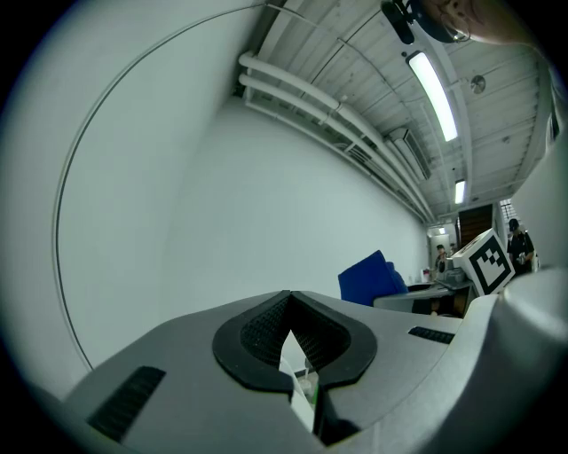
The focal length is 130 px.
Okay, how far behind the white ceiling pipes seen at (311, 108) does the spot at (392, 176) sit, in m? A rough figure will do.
That's about 0.80 metres.
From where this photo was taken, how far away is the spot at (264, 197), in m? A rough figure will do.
Close to 1.09 metres.
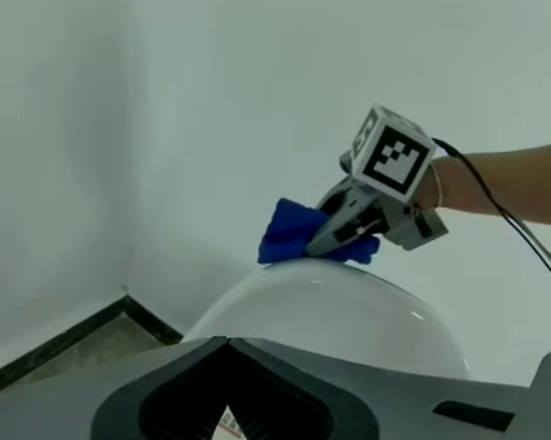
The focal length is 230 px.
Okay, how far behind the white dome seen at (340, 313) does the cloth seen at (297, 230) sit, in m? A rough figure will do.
That's about 0.06 metres.
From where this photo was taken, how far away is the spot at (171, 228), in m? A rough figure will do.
Close to 0.64 metres.
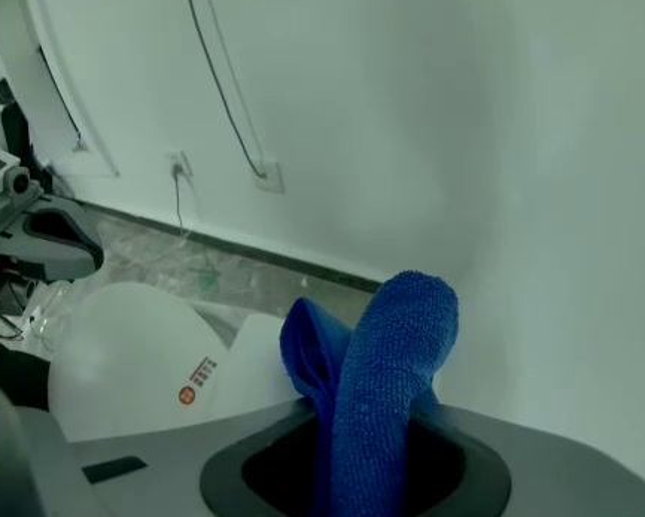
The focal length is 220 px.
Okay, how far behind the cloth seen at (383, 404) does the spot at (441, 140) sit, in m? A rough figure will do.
That's about 0.31 metres.
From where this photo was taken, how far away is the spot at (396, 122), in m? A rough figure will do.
Close to 0.39 metres.
